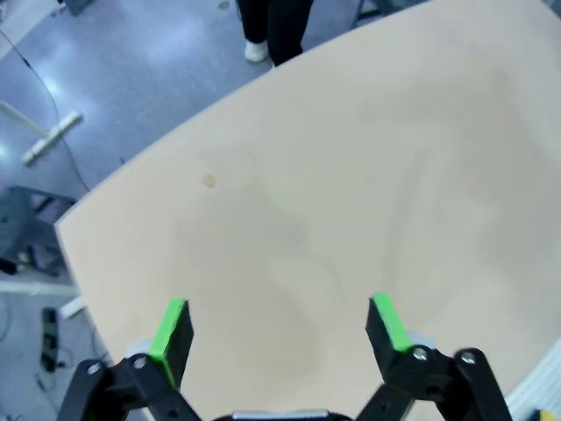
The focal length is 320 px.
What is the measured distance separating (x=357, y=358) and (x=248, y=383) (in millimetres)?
138

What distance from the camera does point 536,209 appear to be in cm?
37.0

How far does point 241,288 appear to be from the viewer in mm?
386

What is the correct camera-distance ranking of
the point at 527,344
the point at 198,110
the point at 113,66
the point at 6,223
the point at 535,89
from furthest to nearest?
the point at 113,66 → the point at 198,110 → the point at 6,223 → the point at 535,89 → the point at 527,344

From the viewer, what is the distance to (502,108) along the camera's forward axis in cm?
40.8

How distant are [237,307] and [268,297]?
0.040 metres

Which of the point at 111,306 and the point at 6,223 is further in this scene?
the point at 6,223

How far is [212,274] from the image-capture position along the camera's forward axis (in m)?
0.392

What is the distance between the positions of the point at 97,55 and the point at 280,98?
192.3 cm

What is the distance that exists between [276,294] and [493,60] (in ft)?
1.773

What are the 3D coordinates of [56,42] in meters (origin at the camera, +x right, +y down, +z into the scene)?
(-1.758, -1.370, 1.788)

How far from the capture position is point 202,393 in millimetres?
359

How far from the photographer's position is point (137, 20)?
5.558 feet

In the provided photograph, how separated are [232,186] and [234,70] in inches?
51.44

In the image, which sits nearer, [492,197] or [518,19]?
[492,197]

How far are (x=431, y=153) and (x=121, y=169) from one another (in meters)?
0.452

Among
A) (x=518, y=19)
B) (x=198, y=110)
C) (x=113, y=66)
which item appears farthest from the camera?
(x=113, y=66)

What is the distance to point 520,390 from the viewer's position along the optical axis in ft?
1.115

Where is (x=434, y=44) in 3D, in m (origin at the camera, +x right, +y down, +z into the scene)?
(0.265, -0.294, 0.444)

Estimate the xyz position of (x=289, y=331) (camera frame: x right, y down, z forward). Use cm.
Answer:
(1.3, 13.9, 37.0)

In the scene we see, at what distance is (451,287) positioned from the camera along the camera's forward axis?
14.24 inches

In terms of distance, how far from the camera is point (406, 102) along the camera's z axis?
0.422m

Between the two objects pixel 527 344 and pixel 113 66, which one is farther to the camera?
pixel 113 66
